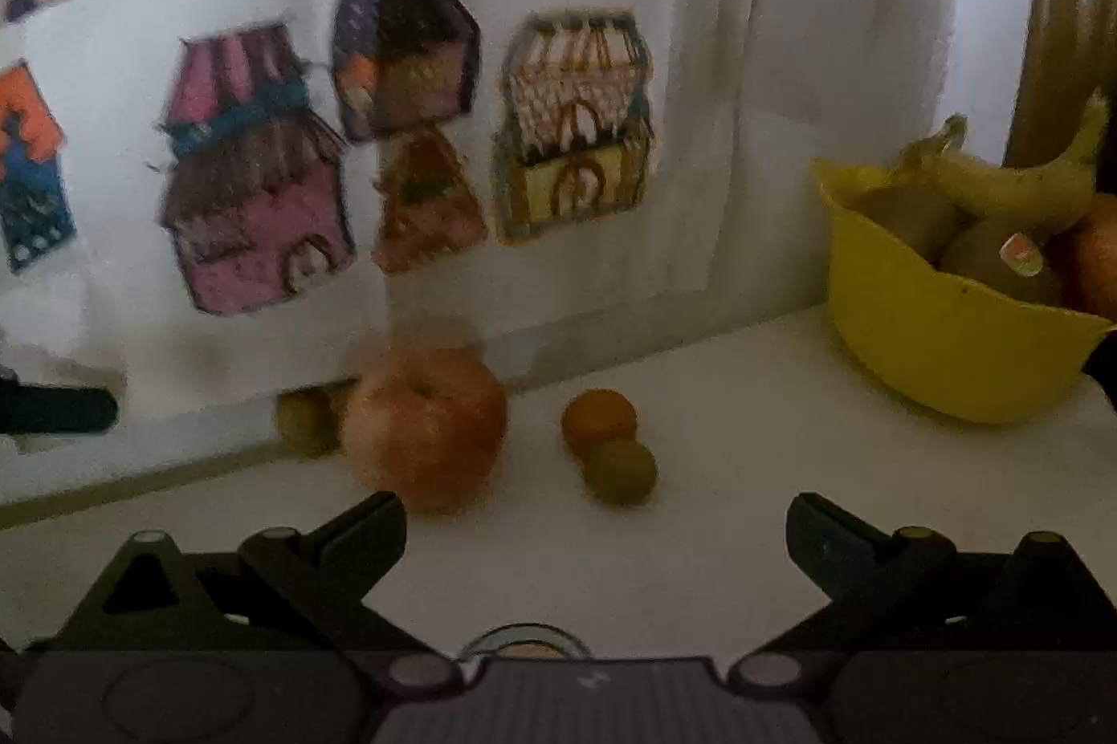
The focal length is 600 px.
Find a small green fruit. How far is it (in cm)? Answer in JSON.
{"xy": [621, 472], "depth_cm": 24.1}
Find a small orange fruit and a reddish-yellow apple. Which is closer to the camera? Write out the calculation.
Small orange fruit: at (601, 421), depth ~ 26.0 cm
Reddish-yellow apple: at (426, 428), depth ~ 20.9 cm
Depths: 20.9 < 26.0
Closer to the camera: reddish-yellow apple
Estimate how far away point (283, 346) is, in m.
0.23
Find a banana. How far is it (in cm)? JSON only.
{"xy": [1008, 183], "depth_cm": 24.8}
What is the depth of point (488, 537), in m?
0.23
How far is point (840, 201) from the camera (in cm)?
32.5
